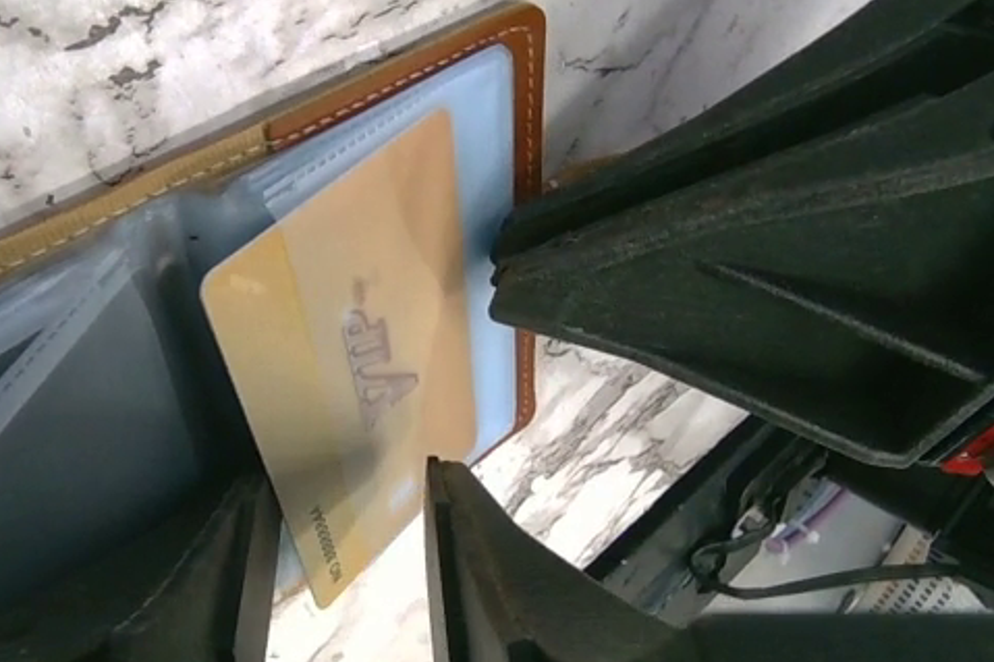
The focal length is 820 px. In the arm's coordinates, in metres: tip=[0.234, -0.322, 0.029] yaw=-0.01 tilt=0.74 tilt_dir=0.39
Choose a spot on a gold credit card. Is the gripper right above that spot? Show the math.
Gold credit card: at (335, 312)
Spot straight below the gripper: (338, 469)
Error right in the picture ≈ 0.001 m
Error up in the picture ≈ 0.034 m
Picture right, in the arm's axes = (cos(yaw), sin(yaw)) = (cos(-0.01), sin(-0.01)) = (1.000, -0.010)
Picture up, in the arm's axes = (-sin(yaw), cos(yaw)) = (0.010, 1.000)
Move = error right × picture right + error up × picture up = 0.001 × (1.000, -0.010) + 0.034 × (0.010, 1.000) = (0.001, 0.034) m
New position = tip + move = (0.234, -0.322) + (0.001, 0.034) = (0.235, -0.288) m
Length of the move = √(0.001² + 0.034²) = 0.034 m
Lined up (within 0.02 m)? 0.034 ≥ 0.02, so no
